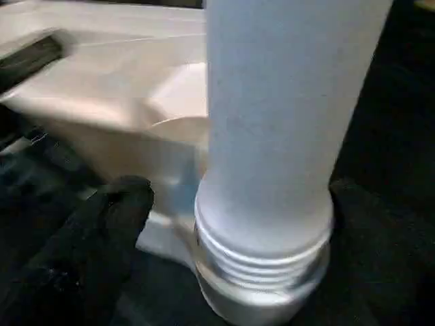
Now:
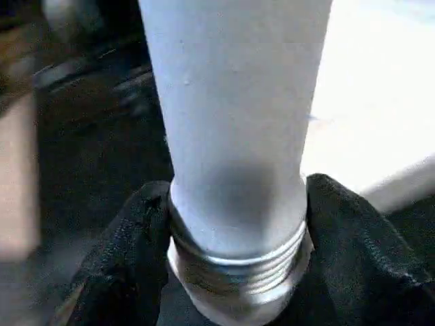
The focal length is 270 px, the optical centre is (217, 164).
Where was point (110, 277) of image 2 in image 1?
on the gripper
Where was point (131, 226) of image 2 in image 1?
on the gripper
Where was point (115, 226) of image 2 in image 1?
on the gripper
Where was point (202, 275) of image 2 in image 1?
on the gripper
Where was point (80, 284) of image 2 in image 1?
on the gripper
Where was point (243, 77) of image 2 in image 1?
out of view
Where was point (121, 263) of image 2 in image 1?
on the gripper
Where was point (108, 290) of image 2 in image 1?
on the gripper
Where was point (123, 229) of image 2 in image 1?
on the gripper
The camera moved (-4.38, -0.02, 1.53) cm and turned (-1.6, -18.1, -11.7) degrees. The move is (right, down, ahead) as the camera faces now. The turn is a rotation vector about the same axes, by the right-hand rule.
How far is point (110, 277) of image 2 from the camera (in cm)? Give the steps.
Match in image 1: it moves with the camera, so can't triangulate
Depth ≈ 5.5 cm
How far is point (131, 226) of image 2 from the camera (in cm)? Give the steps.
Match in image 1: it moves with the camera, so can't triangulate
Depth ≈ 6.7 cm
